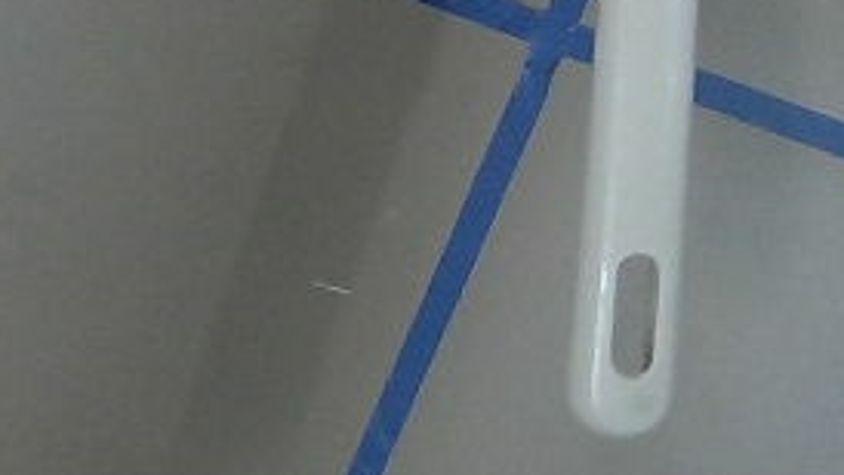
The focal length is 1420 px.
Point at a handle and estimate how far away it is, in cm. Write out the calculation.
Location: (645, 44)
Opposite edges: (589, 158), (684, 166)
Size in pixels = √((684 − 589)² + (166 − 158)²) = 95 px
True size ≈ 2.2 cm
Distance from the camera = focal length × true size ÷ size in pixels = 1420 × 2.2 ÷ 95 = 32.9 cm
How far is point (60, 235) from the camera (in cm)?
38.8
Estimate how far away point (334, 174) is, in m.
0.395
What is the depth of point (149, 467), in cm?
40.8
